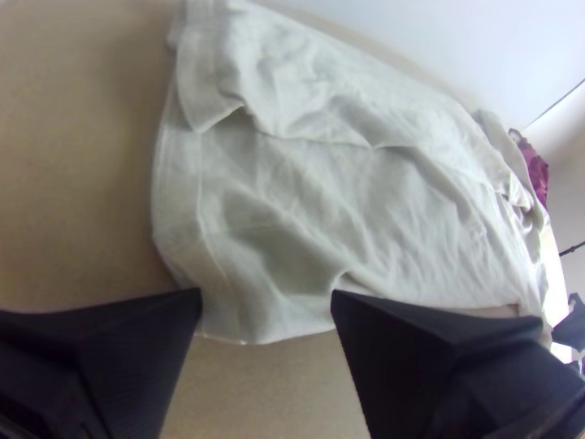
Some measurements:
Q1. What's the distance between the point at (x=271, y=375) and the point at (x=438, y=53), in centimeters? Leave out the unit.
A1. 70.0

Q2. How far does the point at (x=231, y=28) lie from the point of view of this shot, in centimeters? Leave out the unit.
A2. 15.2

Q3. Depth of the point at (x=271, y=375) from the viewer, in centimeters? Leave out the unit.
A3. 11.6

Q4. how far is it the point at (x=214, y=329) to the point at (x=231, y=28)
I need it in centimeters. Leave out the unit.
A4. 18.0

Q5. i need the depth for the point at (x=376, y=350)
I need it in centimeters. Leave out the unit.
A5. 7.3

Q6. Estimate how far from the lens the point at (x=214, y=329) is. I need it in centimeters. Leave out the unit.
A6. 11.0

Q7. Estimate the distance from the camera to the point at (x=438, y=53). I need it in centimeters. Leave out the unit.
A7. 50.6

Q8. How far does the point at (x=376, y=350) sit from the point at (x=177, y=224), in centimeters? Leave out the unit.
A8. 9.4

